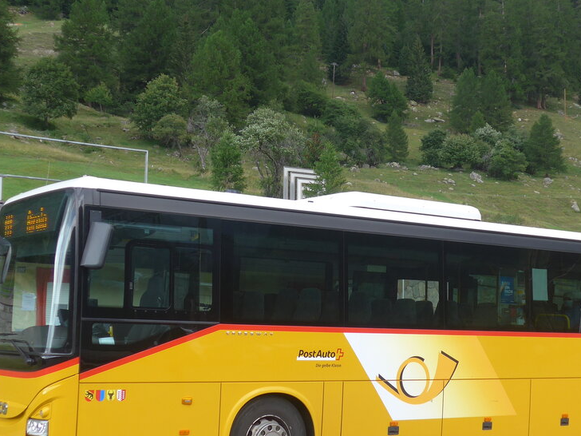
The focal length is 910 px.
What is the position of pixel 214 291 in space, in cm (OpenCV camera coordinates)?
(-80, 77, 957)

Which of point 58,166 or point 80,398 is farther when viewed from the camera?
point 58,166

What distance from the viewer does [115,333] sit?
29.3 ft

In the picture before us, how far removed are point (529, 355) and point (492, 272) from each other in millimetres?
1293

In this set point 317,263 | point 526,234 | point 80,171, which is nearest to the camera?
point 317,263

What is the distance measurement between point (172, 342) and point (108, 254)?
1124 millimetres

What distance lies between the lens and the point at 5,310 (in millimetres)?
9280

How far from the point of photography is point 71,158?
64.5m

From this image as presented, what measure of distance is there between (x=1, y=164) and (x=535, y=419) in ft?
161

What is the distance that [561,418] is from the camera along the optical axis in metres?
12.3

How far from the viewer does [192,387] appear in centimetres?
931

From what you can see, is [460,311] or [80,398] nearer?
[80,398]

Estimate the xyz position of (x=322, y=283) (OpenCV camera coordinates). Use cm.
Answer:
(36, 75, 1031)

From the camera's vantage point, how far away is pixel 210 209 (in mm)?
9669

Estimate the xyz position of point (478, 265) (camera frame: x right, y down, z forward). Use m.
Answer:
(2.41, 0.61, 11.57)

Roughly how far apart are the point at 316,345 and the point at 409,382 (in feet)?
4.62

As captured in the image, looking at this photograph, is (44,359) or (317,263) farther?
(317,263)

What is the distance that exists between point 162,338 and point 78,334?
2.86 ft

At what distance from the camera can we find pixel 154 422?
9.05m

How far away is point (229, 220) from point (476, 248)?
3.58m

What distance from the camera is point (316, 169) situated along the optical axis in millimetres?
51828

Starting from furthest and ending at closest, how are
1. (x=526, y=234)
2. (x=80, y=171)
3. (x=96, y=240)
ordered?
(x=80, y=171) → (x=526, y=234) → (x=96, y=240)

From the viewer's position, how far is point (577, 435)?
12.4 metres
